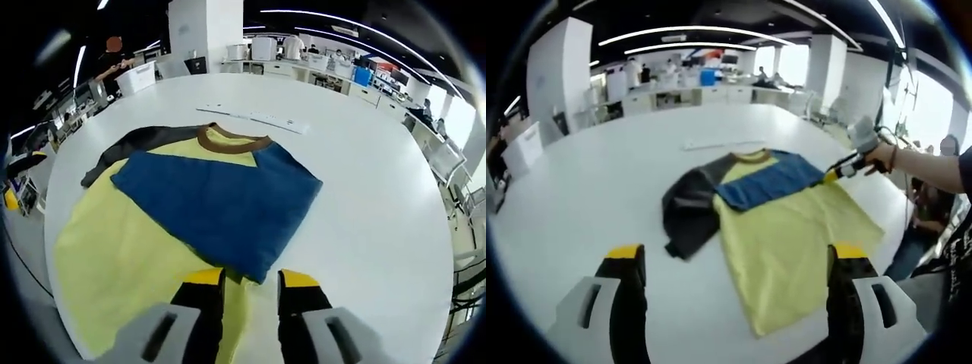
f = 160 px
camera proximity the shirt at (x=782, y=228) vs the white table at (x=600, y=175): the shirt
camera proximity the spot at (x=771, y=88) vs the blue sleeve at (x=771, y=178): the blue sleeve at (x=771, y=178)
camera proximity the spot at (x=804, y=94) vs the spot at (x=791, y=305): the spot at (x=791, y=305)
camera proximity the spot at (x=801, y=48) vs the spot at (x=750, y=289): the spot at (x=750, y=289)
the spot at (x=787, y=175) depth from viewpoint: 16.3 inches
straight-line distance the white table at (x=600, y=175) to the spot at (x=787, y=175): 21.6 inches
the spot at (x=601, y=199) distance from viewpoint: 11.5 inches
